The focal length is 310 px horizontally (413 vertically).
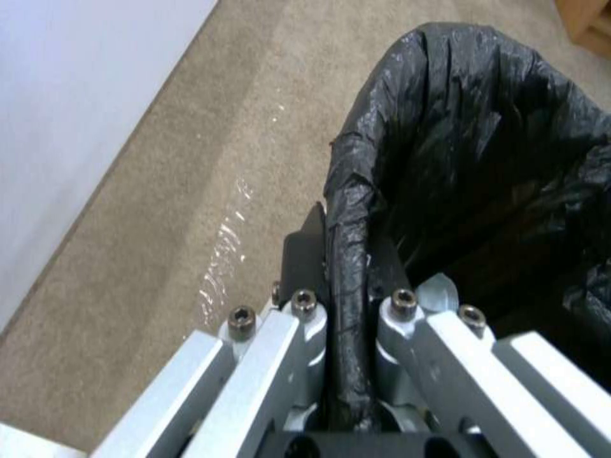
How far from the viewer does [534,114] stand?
14.3 centimetres

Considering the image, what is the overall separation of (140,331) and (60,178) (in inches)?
6.89

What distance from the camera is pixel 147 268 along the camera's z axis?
1.467ft

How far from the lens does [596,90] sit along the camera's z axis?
1.03 metres

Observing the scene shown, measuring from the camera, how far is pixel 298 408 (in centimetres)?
8.8

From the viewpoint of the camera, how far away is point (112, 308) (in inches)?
16.29

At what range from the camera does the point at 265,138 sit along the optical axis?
0.60 meters

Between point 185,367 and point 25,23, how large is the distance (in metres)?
0.36

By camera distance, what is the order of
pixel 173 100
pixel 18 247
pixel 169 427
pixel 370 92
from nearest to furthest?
pixel 169 427 → pixel 370 92 → pixel 18 247 → pixel 173 100

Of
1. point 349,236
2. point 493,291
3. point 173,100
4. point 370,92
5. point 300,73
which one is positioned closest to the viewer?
point 349,236

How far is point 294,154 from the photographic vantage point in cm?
59.8

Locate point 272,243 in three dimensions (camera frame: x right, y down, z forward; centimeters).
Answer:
(-5.4, 1.9, 51.0)

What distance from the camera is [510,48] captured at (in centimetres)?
13.4

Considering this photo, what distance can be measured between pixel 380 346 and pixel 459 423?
26mm

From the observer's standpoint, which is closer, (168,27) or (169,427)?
(169,427)

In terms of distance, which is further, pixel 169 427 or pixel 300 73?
pixel 300 73

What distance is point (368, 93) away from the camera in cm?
12.1

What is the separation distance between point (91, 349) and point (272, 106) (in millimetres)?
439

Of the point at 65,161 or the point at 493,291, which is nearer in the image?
the point at 493,291

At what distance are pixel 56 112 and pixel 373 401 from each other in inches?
16.65

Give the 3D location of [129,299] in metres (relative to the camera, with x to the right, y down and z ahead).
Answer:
(-0.240, 0.074, 0.423)

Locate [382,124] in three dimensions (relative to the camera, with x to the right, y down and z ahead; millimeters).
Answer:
(29, -29, 118)

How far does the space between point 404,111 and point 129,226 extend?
1.499ft
